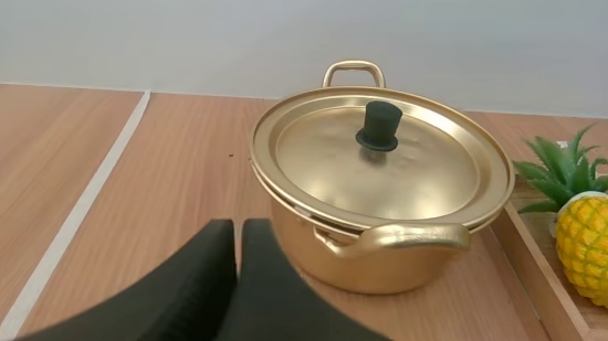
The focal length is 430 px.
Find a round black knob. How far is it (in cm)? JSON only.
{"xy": [383, 116], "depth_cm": 26.9}
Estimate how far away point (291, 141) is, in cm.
29.4
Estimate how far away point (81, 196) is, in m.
0.337
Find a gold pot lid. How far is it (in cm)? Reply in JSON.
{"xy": [321, 152], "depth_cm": 27.6}
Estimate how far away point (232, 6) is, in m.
0.437
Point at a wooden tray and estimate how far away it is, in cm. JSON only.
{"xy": [594, 337], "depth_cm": 23.1}
